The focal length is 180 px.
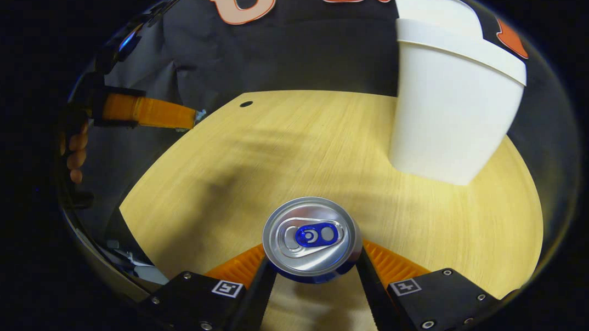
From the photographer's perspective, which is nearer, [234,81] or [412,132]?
[412,132]

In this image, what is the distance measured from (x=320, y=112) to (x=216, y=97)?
1.783ft

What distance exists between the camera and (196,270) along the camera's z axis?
0.658 ft

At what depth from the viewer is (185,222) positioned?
10.89 inches

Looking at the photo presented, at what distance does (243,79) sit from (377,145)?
60.3cm

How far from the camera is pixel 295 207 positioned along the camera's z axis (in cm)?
11.7

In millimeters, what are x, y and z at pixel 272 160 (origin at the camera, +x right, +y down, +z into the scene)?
(-45, -12, 352)

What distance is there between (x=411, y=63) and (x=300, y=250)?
0.23 m

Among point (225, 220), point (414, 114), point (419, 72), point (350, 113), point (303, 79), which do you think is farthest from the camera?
point (303, 79)

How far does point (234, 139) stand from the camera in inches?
17.04

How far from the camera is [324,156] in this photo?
12.80 inches

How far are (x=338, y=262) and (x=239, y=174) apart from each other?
29.0 centimetres

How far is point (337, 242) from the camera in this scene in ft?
0.32

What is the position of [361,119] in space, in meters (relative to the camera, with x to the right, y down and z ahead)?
(0.162, -0.131, 0.397)

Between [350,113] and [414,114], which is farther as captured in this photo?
[350,113]

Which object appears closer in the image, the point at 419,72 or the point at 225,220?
the point at 419,72

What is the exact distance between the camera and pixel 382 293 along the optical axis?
0.183 ft

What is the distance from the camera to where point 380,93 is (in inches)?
18.79

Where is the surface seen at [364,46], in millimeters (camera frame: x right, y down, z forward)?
(181, -381, 351)

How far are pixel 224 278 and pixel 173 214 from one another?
0.31m

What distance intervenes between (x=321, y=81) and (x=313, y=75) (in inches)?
1.35

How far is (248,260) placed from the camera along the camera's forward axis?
0.341ft

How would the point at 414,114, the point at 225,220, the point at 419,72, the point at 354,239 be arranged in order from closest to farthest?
1. the point at 354,239
2. the point at 419,72
3. the point at 414,114
4. the point at 225,220
